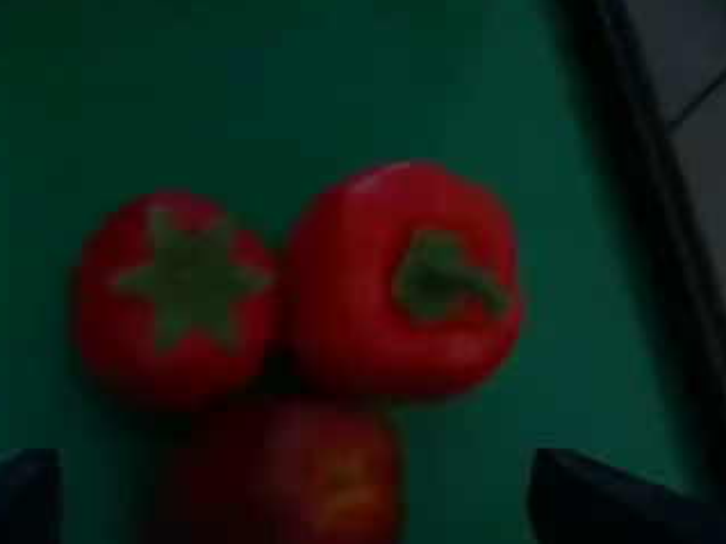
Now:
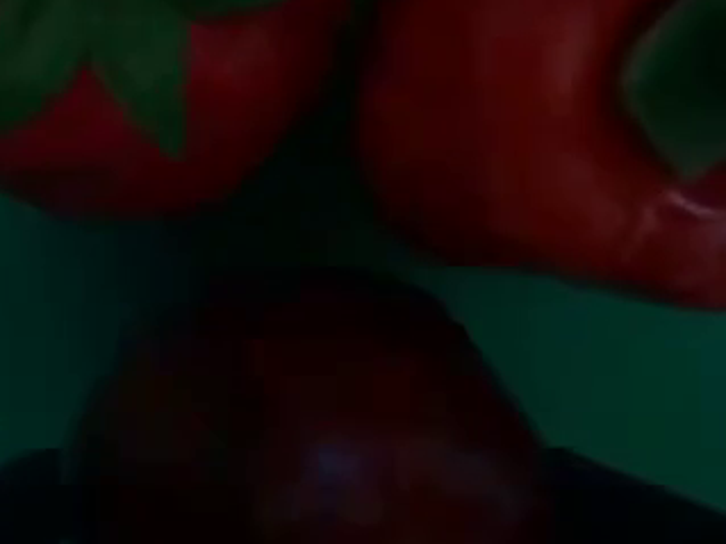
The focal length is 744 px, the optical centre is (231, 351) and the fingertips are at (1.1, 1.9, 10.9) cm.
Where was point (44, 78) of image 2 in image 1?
[177, 331]
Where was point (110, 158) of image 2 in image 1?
[206, 362]
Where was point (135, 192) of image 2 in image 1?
[215, 379]
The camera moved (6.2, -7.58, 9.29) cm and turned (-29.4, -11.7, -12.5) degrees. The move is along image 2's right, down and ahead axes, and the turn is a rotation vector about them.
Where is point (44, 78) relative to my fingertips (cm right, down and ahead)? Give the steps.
In image 1: (177, 331)
Lens distortion: small
Without the rotation = (177, 331) rotated by (29.4, 11.7, 12.5) degrees = (390, -90)
Shift in x = 390 − 44 = 346 px
Pixels from centre = 390 − 231 = 159 px
Depth = (focal length × move right − pixels from centre × move ahead) ÷ shift = (744 × 6.2 − 159 × 9.29) ÷ 346 = (4612.8 − 1477.11) ÷ 346 = 3135.69 ÷ 346 = 9.1 cm
Right of the camera = (x − centre x) × depth ÷ focal length = (44 − 231) × 9.1 ÷ 744 = -2.3 cm
Down from the camera = (y − centre y) × depth ÷ focal length = (78 − 351) × 9.1 ÷ 744 = -3.3 cm
Offset = (right, down, depth) − fingertips = (-2.3, -3.3, 9.1) − (1.1, 1.9, 10.9) = (-3.4, -5.2, -1.8) cm
Would closing now pinch that exact spot? no
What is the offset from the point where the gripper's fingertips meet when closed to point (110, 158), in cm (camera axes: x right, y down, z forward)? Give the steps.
In image 1: (206, 362)
Lens distortion: small
Without the rotation = (206, 362) rotated by (29.4, 11.7, 12.5) degrees = (414, -43)
Shift in x = 414 − 110 = 304 px
Pixels from centre = 414 − 231 = 183 px
Depth = (focal length × move right − pixels from centre × move ahead) ÷ shift = (744 × 6.2 − 183 × 9.29) ÷ 304 = (4612.8 − 1700.07) ÷ 304 = 2912.73 ÷ 304 = 9.6 cm
Right of the camera = (x − centre x) × depth ÷ focal length = (110 − 231) × 9.6 ÷ 744 = -1.6 cm
Down from the camera = (y − centre y) × depth ÷ focal length = (158 − 351) × 9.6 ÷ 744 = -2.5 cm
Offset = (right, down, depth) − fingertips = (-1.6, -2.5, 9.6) − (1.1, 1.9, 10.9) = (-2.7, -4.4, -1.3) cm
Would closing now pinch that exact spot? no
